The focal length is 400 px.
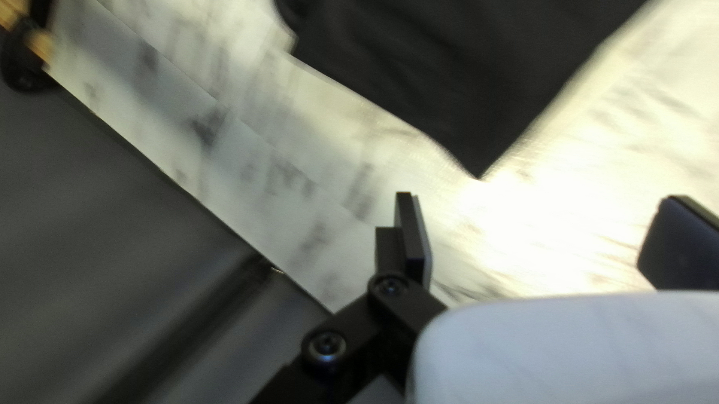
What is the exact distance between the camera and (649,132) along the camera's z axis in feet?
1.222

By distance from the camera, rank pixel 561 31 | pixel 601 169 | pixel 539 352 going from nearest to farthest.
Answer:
1. pixel 539 352
2. pixel 561 31
3. pixel 601 169

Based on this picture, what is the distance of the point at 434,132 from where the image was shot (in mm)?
435

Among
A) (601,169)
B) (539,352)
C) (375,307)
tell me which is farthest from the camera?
(601,169)

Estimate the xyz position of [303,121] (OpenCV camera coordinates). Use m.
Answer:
(-0.067, -0.109, 0.484)

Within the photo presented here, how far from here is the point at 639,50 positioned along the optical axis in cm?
34.8

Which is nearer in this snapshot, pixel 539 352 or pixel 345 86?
pixel 539 352

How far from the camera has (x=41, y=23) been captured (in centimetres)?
54.3

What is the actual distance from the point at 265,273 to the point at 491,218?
330 mm

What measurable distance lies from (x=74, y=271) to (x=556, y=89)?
0.549 metres

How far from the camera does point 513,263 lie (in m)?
0.476

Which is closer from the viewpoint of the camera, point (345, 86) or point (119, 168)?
point (345, 86)

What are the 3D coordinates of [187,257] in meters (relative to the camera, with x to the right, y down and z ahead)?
(-0.236, 0.060, 0.558)

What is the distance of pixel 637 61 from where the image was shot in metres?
0.352

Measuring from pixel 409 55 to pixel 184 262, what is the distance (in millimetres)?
389

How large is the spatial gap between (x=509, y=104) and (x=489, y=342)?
1.194ft

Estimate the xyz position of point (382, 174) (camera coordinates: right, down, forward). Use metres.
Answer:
(0.026, -0.045, 0.481)

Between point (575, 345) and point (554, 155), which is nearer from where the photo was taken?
point (575, 345)

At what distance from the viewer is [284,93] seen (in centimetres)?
47.6

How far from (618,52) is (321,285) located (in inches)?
17.17

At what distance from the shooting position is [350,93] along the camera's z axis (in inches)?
17.71

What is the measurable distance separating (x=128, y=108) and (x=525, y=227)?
0.535 m

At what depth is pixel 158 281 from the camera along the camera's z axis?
51.8 centimetres
